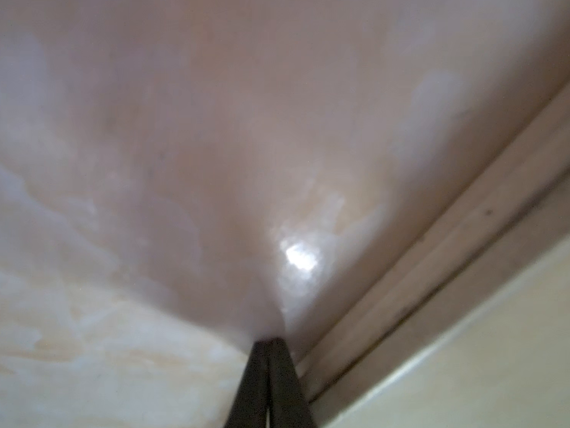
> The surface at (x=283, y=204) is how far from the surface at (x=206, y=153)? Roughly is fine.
21 mm
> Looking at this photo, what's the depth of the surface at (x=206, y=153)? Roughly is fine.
54 mm
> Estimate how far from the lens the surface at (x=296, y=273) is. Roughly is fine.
75 mm
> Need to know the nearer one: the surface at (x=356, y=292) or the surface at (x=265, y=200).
the surface at (x=265, y=200)
